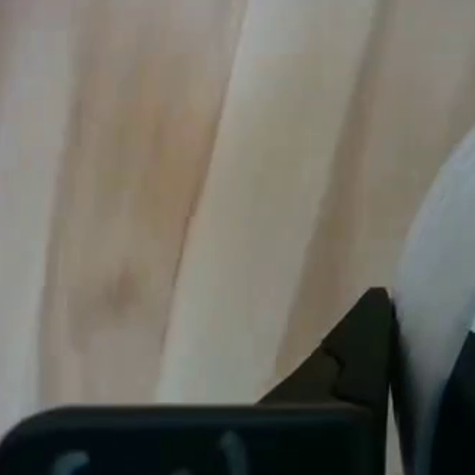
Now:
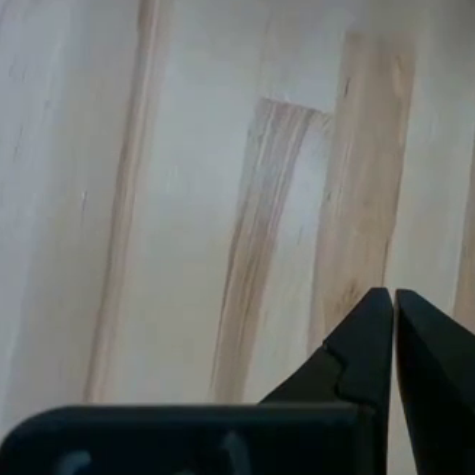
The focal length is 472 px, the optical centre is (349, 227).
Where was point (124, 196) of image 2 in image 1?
out of view
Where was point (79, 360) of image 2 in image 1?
out of view
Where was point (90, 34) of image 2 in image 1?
out of view
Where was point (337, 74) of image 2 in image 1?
out of view
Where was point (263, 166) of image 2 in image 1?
out of view
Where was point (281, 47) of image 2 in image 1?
out of view
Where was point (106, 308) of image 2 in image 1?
out of view
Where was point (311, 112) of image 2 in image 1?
out of view
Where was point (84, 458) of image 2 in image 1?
on the gripper
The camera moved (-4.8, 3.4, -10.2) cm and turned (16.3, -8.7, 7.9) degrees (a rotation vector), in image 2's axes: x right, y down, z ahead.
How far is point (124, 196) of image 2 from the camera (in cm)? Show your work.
In image 1: out of view, so can't triangulate
Estimated depth ~ 22.2 cm
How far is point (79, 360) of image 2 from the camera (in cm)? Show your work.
In image 1: out of view, so can't triangulate
Estimated depth ~ 21.6 cm
